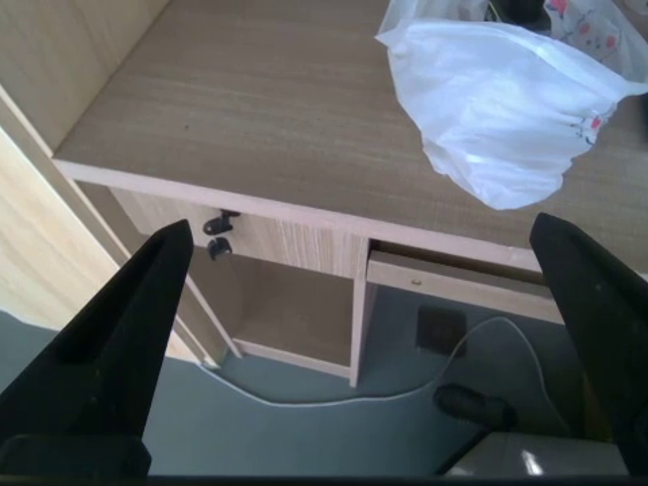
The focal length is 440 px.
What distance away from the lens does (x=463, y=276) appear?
0.473 m

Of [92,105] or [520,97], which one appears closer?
[520,97]

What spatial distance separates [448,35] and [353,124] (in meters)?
0.133

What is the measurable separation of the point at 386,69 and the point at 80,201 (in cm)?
38.0

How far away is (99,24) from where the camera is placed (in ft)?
1.545

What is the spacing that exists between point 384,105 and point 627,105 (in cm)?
25.0

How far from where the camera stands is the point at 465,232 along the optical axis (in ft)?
1.241

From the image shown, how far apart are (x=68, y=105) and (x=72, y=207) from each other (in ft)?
0.367

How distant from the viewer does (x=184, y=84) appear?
0.493 meters

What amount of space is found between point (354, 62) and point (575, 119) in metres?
0.247

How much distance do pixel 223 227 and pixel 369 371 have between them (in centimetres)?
67.9

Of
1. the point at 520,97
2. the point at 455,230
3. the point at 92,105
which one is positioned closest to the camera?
the point at 520,97

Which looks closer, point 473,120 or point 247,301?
point 473,120

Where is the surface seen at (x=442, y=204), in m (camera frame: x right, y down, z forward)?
(0.106, -0.033, 0.396)

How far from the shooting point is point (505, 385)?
994 millimetres

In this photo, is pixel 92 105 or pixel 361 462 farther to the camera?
pixel 361 462

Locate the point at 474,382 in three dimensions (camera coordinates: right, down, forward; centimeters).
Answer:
(34.2, 31.9, 99.8)

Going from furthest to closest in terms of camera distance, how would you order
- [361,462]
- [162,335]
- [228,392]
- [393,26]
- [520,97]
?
[228,392] > [361,462] > [393,26] > [520,97] > [162,335]

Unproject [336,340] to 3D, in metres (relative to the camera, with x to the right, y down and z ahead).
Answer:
(0.028, 0.213, 0.948)

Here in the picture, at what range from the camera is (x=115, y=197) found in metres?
0.534

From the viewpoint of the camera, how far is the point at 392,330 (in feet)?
3.522

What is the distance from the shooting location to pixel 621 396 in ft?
0.289

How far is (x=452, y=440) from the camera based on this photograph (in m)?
0.934
